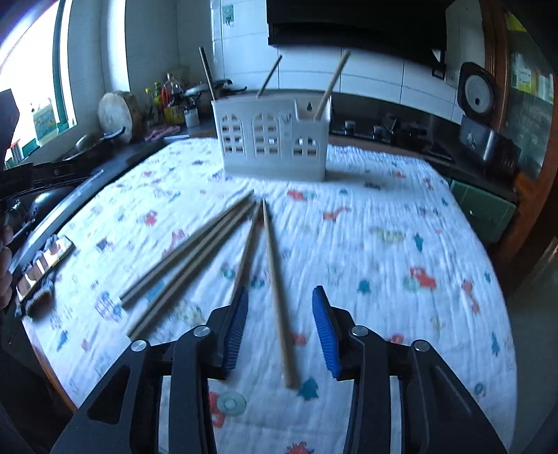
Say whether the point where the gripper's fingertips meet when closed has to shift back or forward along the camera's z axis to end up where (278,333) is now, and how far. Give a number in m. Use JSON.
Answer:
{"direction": "forward", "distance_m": 0.038}

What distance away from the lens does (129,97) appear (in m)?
0.612

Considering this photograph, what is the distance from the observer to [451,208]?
305mm

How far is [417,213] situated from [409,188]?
0.299 feet

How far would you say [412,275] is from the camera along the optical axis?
0.664 feet

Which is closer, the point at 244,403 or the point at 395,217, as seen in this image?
the point at 244,403

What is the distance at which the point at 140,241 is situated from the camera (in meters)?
0.257

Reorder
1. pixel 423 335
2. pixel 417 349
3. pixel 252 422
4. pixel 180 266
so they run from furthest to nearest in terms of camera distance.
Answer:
pixel 180 266, pixel 423 335, pixel 252 422, pixel 417 349

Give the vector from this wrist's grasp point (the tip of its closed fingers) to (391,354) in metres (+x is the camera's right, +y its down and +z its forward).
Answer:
(0.044, 0.009, -0.062)

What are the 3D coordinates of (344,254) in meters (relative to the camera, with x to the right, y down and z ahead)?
(0.074, 0.019, 0.231)

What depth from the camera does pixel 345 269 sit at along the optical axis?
215 mm

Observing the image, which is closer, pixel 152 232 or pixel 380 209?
pixel 152 232

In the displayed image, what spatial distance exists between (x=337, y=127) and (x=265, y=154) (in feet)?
1.727

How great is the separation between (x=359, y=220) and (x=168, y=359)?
265 mm

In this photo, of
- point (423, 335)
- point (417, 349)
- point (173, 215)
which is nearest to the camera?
point (417, 349)

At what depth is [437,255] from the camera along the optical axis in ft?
0.726

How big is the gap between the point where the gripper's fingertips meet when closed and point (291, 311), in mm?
62

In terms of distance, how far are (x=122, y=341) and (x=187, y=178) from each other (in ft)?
1.065

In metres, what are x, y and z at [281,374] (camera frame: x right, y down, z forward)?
(0.003, 0.104, 0.141)

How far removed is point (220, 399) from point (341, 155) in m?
0.490

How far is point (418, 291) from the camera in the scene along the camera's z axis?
18.6cm

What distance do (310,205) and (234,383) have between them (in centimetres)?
24.0

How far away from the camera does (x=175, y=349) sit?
6.5cm

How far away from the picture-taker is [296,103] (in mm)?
270

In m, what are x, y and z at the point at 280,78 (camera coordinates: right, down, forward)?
(0.016, -0.864, 0.935)

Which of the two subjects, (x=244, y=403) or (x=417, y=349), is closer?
(x=417, y=349)

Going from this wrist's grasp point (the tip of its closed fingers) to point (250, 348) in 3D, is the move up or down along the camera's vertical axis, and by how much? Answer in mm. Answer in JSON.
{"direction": "down", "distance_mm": 53}
